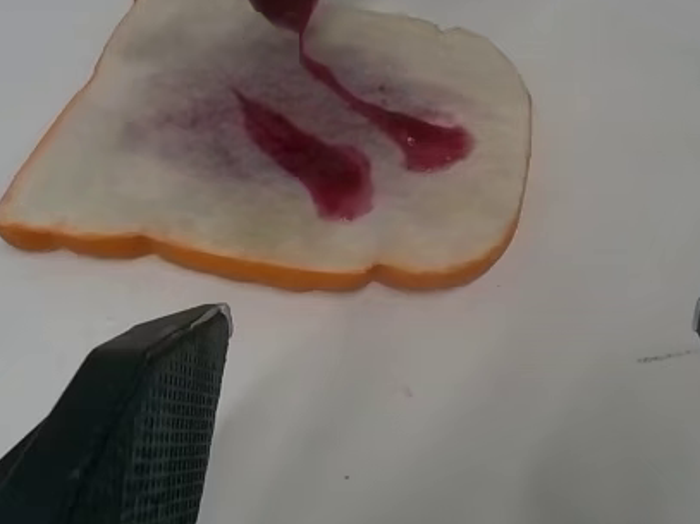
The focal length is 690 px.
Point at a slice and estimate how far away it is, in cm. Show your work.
Location: (205, 152)
Endpoints: (65, 109), (525, 177)
Apparent size = √((525 − 65)² + (177 − 109)²) = 465 px
Real size ≈ 12.7 cm
Distance = focal length × real size ÷ apparent size = 690 × 12.7 ÷ 465 = 18.8 cm
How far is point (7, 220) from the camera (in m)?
0.17
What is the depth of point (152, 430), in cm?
7.4
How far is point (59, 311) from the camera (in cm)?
16.1
